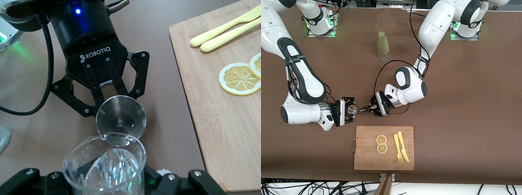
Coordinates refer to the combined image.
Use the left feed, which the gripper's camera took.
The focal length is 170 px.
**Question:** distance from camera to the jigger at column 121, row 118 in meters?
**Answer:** 0.193 m

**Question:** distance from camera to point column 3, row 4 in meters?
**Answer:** 0.155 m

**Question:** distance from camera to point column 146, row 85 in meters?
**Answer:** 0.338 m

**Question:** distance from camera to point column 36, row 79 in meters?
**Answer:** 0.513 m

